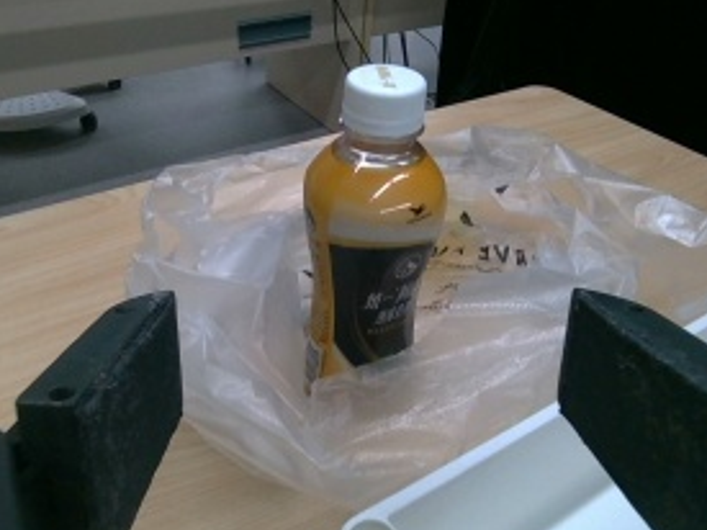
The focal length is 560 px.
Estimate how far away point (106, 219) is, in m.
0.417
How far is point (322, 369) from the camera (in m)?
0.274
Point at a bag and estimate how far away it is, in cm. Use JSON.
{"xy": [564, 227], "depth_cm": 35.0}
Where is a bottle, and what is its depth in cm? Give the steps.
Position in the image: (376, 227)
Edges: (307, 228), (441, 226)
Span in pixels = √((441 − 307)² + (228 − 226)²) = 134 px
Physical span ≈ 5.3 cm
Depth = focal length × physical span / span in pixels = 560 × 5.3 / 134 = 22.1 cm
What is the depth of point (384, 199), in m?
0.207
